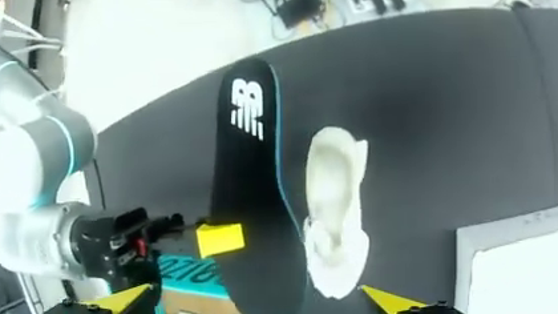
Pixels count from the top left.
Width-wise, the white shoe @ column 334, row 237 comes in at 8 centimetres.
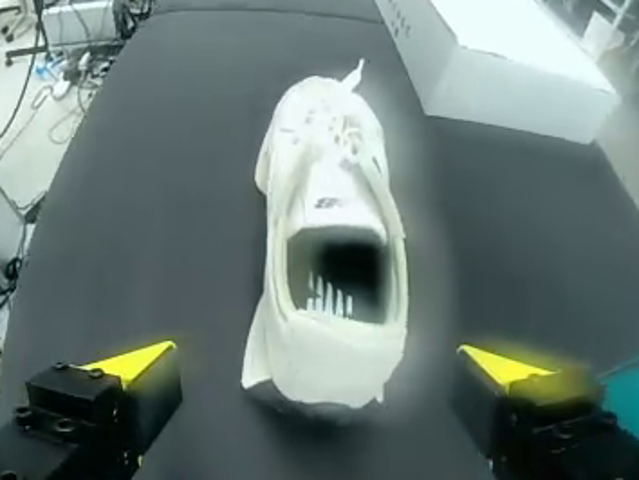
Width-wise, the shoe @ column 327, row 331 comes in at 7 centimetres.
